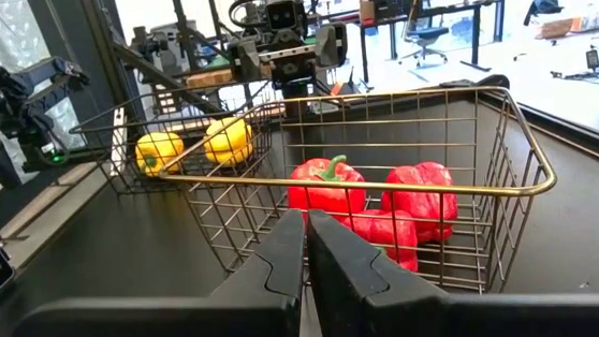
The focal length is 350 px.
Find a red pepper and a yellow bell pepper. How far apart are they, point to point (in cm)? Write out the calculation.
Red pepper: pixel (334, 201), depth ≈ 31.1 cm
Yellow bell pepper: pixel (159, 147), depth ≈ 58.1 cm
Gap across the image ≈ 25.6 cm
Depth gap = 58.1 − 31.1 = 27.0 cm
Total distance = √(gap across the image² + depth gap²) = √(25.6² + 27.0²) = 37.2 cm
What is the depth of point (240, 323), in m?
0.035
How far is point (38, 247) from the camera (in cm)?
46.7
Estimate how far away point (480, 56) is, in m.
3.418
